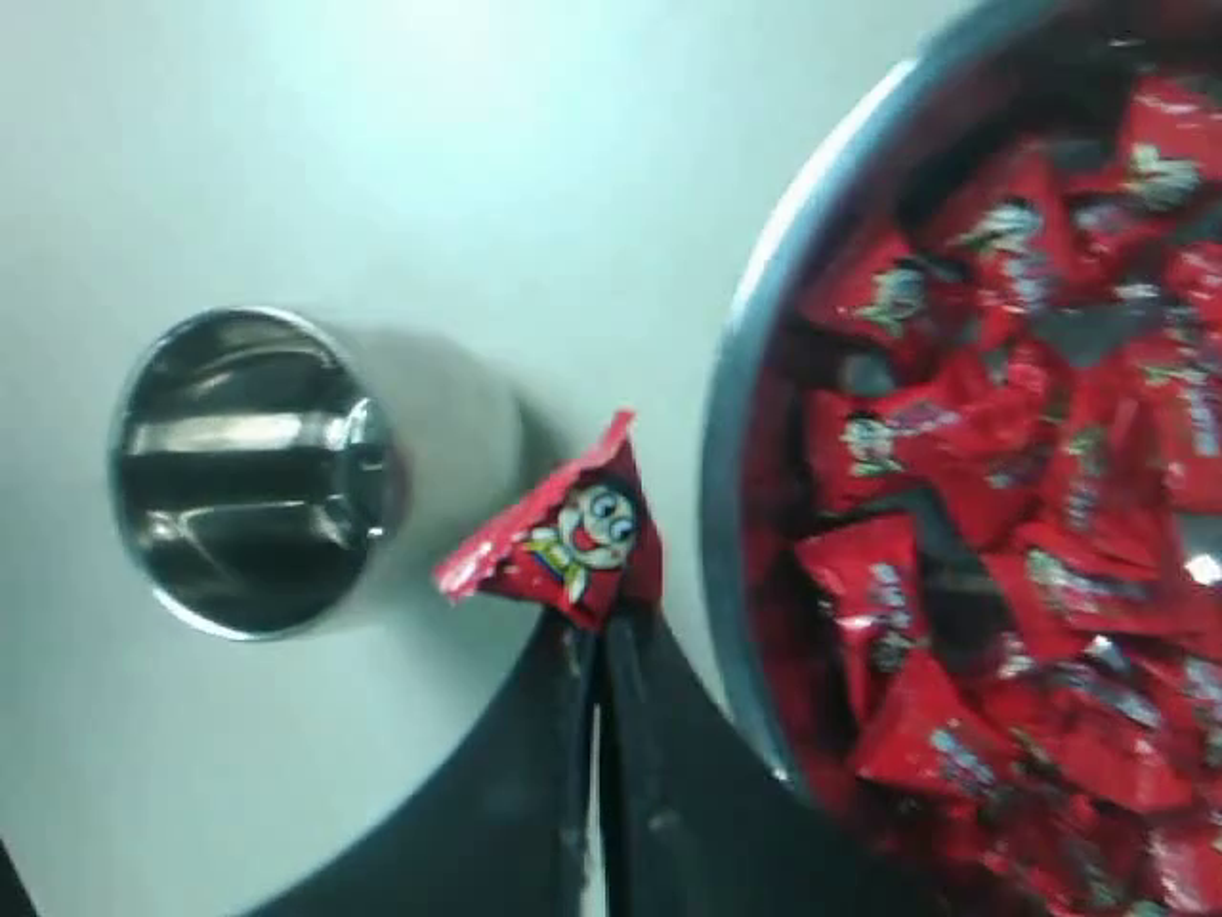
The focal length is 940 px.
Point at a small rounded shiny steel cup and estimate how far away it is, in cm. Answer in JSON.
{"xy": [281, 453], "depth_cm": 22.6}
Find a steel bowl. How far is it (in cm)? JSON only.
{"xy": [1020, 65], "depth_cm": 18.5}
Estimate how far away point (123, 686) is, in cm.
29.0
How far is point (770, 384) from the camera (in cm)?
19.4
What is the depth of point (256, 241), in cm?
27.7
